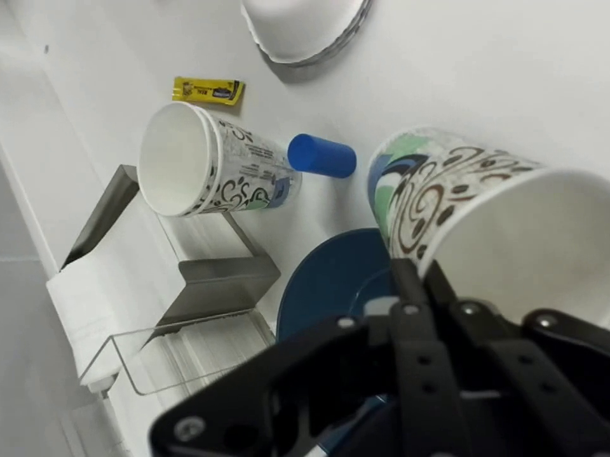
The paper coffee cup located at (x=457, y=191) has a depth from the camera of 158 mm.
From the lens, pixel (x=467, y=329) is about 115 mm away.
The camera sees pixel (x=122, y=18) at a depth of 649 mm.
The camera is separated from pixel (x=537, y=398) by 83 mm.
The distance from pixel (x=403, y=184) to the paper coffee cup located at (x=457, y=191) is 40 mm.
In this image, the depth of pixel (x=410, y=355) is roughly 98 mm.
Looking through the camera, pixel (x=403, y=184) is about 196 mm away.
